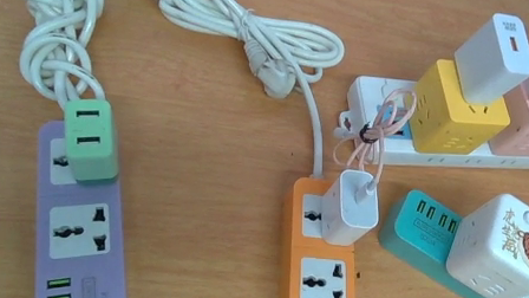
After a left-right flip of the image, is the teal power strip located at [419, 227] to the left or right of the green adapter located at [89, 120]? Left.
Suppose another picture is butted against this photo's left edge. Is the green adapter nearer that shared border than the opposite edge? Yes.
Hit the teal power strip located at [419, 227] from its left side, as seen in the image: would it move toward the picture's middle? No.
